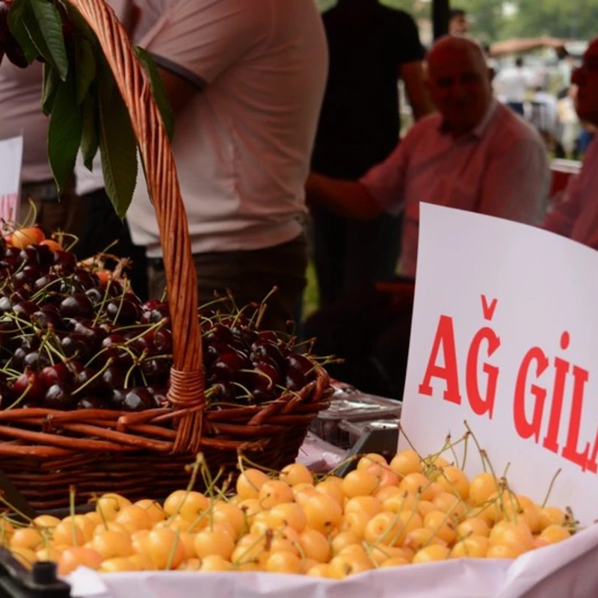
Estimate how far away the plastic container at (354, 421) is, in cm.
166.5
